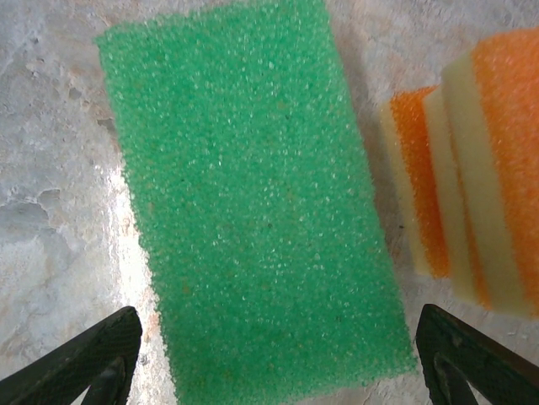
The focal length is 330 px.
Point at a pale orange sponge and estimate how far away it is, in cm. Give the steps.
Pixel: (402, 114)
Edge pixels: (406, 92), (421, 273)
Size in the image = sqrt((421 - 406)^2 + (273 - 92)^2) = 182 px
Real size: about 6.7 cm
Distance = focal length * real size / size in the image = 330 * 6.7 / 182 = 12.1 cm
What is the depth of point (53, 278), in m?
0.130
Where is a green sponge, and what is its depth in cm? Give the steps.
Pixel: (248, 176)
Edge pixels: (139, 228), (369, 174)
Size in the image = sqrt((369 - 139)^2 + (228 - 174)^2) = 236 px
Real size: about 6.6 cm
Distance = focal length * real size / size in the image = 330 * 6.6 / 236 = 9.2 cm
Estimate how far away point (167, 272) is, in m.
0.090
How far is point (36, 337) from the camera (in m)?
0.129
